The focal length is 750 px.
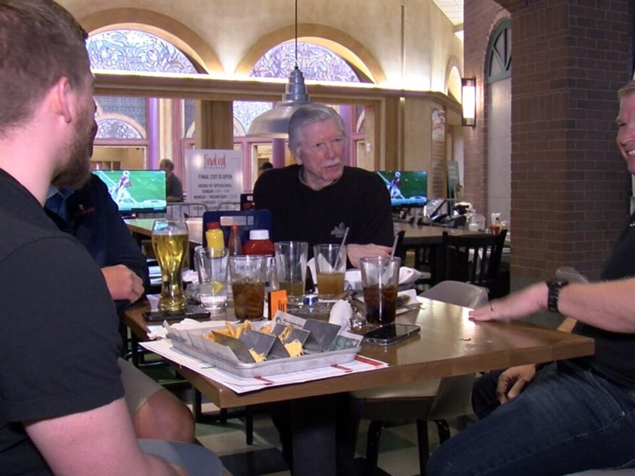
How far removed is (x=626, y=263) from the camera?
6.54 ft

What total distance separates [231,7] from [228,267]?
9888 millimetres

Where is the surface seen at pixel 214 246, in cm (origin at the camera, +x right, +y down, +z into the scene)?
(-31, 3, 227)

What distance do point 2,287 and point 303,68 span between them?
11.5 m

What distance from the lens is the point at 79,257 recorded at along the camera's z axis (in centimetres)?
98

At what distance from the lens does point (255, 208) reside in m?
3.27

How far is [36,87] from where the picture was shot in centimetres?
104

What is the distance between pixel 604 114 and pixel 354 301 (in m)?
3.89

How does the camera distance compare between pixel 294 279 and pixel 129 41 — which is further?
pixel 129 41

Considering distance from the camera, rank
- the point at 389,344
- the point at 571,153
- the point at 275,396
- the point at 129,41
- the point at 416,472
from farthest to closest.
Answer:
the point at 129,41
the point at 571,153
the point at 416,472
the point at 389,344
the point at 275,396

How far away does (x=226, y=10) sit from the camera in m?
11.4

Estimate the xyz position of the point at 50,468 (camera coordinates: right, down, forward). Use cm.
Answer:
(-38, 33, 107)

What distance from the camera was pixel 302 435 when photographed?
1855 mm

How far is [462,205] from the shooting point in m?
7.64

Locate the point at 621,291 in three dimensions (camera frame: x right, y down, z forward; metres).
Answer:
(0.73, 0.13, 1.79)

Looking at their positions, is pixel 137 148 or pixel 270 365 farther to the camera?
pixel 137 148

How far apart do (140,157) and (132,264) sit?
50.0ft

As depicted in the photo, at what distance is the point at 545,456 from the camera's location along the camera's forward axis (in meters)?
1.77

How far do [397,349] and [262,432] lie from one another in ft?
7.01

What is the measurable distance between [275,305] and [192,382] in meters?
0.48

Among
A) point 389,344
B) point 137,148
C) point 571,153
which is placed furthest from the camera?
point 137,148

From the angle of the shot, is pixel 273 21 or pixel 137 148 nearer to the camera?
pixel 273 21

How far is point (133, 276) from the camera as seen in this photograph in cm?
212
